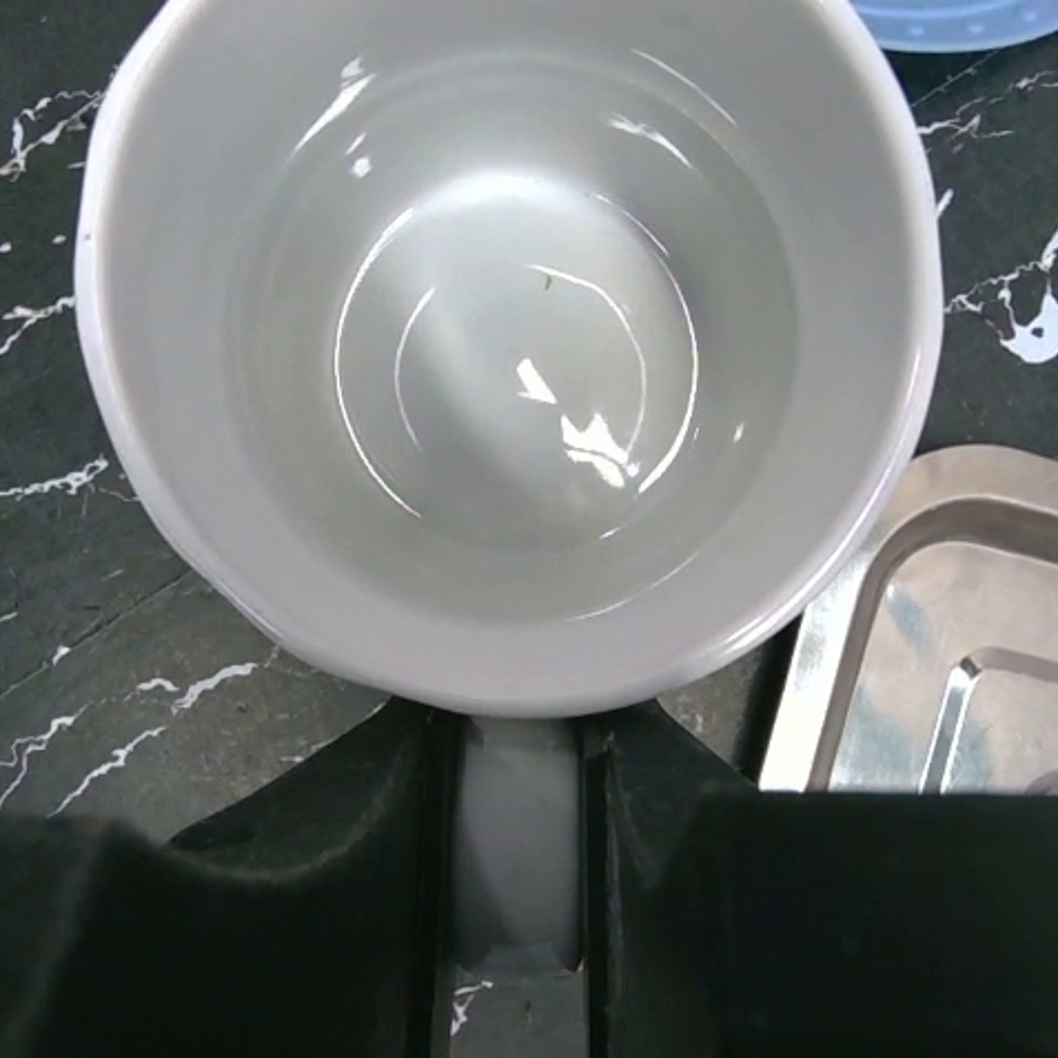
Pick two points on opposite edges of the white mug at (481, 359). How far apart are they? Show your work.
Actual size ≈ 8.5 cm
Edge pixels: (87, 359), (934, 359)
Size in pixels = 934 - 87 = 847 px
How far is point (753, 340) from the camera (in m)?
0.110
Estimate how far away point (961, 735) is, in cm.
20.9
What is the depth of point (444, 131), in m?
0.107
